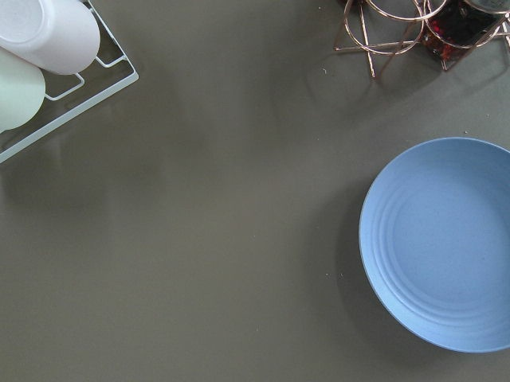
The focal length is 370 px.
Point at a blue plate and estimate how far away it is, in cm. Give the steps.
Location: (442, 247)
Edges: (434, 139), (434, 344)
Apparent size = 344 - 139 = 205 px
True size ≈ 21.6 cm
Distance from the camera = focal length * true size / apparent size = 370 * 21.6 / 205 = 39.0 cm
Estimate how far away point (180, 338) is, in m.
0.395
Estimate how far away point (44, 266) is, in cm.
40.6
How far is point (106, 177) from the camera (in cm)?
42.5
